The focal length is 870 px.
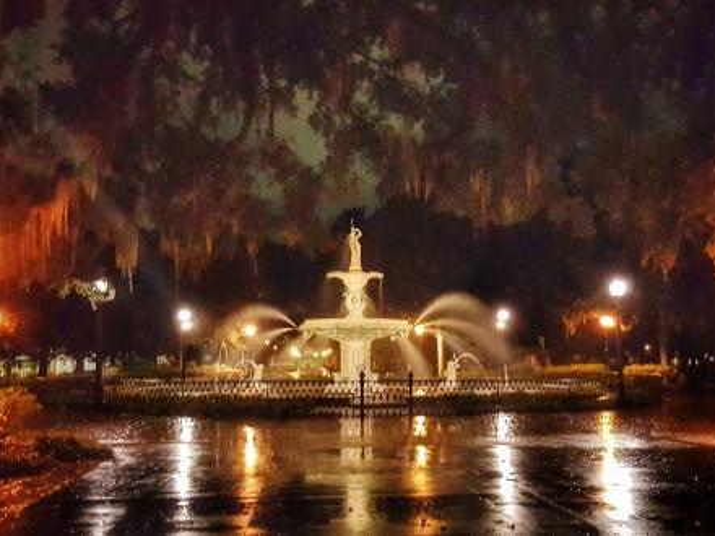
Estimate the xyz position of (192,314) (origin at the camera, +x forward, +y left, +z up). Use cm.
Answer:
(5732, 1078, -303)

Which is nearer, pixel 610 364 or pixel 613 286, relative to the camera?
pixel 613 286

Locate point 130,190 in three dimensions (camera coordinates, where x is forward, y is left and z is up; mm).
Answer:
(47582, 12278, 4184)

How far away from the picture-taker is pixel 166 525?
9.74 metres

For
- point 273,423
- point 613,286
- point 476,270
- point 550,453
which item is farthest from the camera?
point 476,270

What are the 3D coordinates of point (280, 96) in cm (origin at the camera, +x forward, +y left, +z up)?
(4109, 363, 806)

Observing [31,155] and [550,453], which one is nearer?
[550,453]

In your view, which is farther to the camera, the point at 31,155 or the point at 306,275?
the point at 306,275

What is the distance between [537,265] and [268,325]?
19653 mm

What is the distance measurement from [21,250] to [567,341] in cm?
4105

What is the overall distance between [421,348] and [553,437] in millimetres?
37236

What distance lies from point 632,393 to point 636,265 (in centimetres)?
2139

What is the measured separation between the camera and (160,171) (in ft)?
159

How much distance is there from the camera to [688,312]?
50570 mm

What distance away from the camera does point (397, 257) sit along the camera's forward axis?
6007 centimetres

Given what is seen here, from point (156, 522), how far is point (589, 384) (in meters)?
25.5

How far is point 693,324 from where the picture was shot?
53129 millimetres

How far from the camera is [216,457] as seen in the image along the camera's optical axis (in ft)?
51.8

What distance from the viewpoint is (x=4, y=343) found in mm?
54889

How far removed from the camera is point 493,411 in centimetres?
2714

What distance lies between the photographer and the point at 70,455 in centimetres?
1535

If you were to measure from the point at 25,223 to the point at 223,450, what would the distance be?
15.1m

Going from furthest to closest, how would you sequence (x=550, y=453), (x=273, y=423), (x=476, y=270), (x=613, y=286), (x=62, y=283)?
(x=476, y=270), (x=62, y=283), (x=613, y=286), (x=273, y=423), (x=550, y=453)
